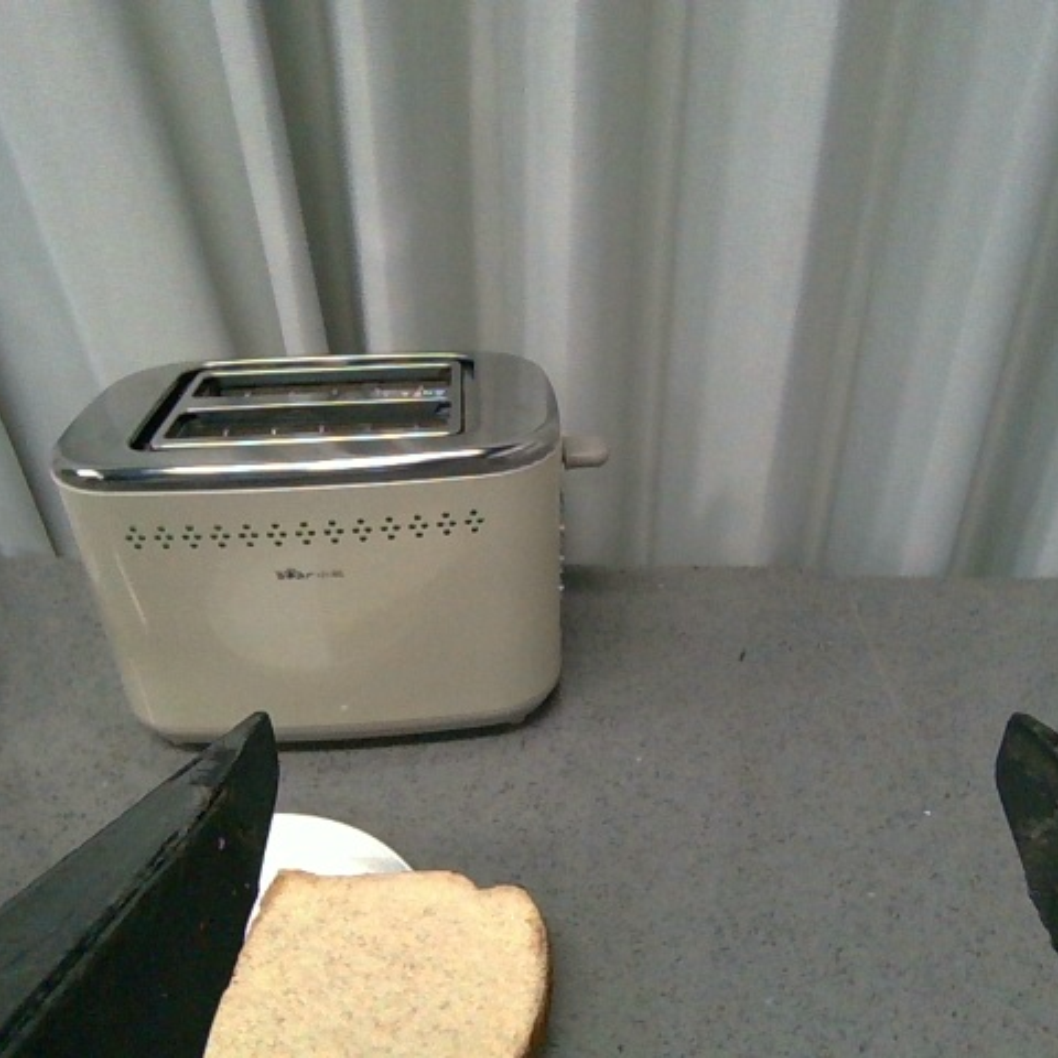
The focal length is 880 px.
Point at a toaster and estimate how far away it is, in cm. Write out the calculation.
Location: (316, 554)
Edges: (82, 559), (562, 537)
Span in pixels = √((562 − 82)² + (559 − 537)²) = 481 px
Actual span ≈ 24.1 cm
Depth = focal length × actual span / span in pixels = 880 × 24.1 / 481 = 44.1 cm
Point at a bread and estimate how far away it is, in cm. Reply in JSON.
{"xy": [395, 970], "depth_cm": 35.3}
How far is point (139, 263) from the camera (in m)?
0.562
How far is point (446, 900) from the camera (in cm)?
37.4
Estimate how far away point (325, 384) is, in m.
0.512
